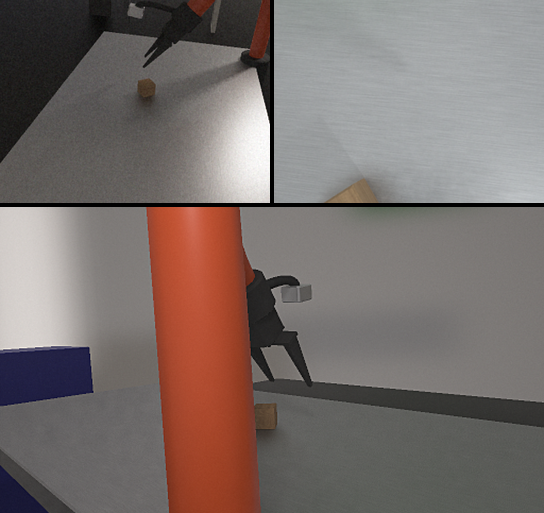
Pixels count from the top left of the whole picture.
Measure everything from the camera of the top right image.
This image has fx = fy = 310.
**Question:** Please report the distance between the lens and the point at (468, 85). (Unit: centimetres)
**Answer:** roughly 18.8 centimetres

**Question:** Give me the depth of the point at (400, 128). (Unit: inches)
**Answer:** roughly 7.3 inches

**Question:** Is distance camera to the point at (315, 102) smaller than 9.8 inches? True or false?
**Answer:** true

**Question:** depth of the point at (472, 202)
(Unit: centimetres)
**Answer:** roughly 17.8 centimetres

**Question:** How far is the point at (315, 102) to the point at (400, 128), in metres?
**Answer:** roughly 0.056 metres

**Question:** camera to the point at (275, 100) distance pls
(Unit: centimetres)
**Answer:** roughly 19.2 centimetres

